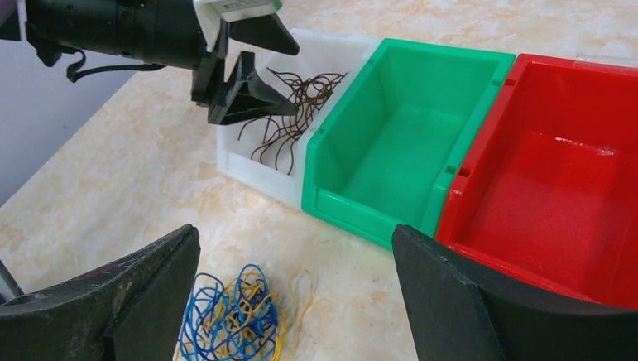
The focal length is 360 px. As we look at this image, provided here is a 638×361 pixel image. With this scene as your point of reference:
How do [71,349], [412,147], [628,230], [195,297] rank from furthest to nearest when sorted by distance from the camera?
[412,147], [195,297], [628,230], [71,349]

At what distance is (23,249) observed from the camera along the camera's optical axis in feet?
1.54

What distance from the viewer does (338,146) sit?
32.7cm

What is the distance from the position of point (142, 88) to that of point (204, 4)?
1.531ft

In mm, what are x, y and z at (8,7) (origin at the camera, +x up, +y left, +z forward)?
(97, 175, 194)

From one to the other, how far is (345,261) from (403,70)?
19.4cm

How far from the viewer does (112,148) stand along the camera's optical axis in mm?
535

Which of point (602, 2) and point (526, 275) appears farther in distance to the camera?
point (602, 2)

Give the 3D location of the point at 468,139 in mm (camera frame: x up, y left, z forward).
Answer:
(30, -108, 261)

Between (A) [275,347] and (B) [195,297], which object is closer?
(A) [275,347]

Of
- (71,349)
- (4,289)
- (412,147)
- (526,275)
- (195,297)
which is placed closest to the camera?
(71,349)

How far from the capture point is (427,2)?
49.3 cm

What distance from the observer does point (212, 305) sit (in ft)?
1.00

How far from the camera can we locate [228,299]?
30.8cm

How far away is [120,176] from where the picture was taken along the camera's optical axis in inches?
19.37

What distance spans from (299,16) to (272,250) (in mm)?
401

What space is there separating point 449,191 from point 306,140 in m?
0.13

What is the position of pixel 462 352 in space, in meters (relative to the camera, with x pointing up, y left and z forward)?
(-0.042, -0.035, 0.088)

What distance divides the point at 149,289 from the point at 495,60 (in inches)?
11.95

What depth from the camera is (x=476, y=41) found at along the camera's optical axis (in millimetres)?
423

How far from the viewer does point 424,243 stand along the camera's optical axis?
0.12m

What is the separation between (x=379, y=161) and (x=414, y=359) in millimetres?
183

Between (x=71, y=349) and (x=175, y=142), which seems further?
(x=175, y=142)
